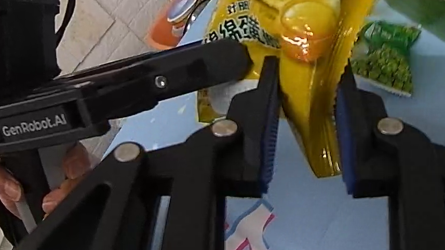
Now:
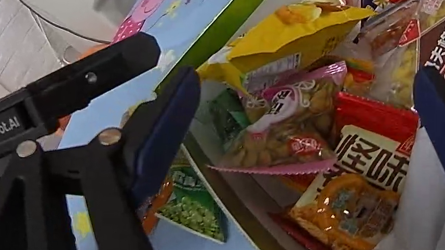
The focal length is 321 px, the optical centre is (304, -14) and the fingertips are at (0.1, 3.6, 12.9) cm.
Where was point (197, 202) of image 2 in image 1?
[395, 50]
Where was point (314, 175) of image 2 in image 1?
out of view
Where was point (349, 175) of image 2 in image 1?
out of view
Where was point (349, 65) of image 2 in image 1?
out of view
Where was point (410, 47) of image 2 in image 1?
out of view
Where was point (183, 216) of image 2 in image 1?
[377, 65]
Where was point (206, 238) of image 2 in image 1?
[394, 92]
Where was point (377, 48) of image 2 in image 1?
out of view
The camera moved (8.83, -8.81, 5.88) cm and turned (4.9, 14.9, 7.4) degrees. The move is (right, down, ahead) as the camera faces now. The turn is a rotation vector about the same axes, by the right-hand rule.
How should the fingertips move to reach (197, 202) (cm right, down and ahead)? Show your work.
In image 1: (395, 50)
Lens distortion: too large to triangulate
Depth by eye: about 17.6 cm
Right of the camera: about -7.4 cm
Down from the camera: about 15.1 cm
Offset = (right, down, depth) - fingertips = (-7.4, 15.1, 17.6) - (0.1, 3.6, 12.9) = (-7.5, 11.5, 4.7) cm
Is that point where the fingertips would close? no
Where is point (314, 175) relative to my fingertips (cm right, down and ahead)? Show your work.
In image 1: out of view, so can't triangulate
Depth by eye: about 15.0 cm
Right of the camera: about 0.5 cm
Down from the camera: about 10.2 cm
Offset = (right, down, depth) - fingertips = (0.5, 10.2, 15.0) - (0.1, 3.6, 12.9) = (0.4, 6.6, 2.1) cm
Is that point where the fingertips would close? no
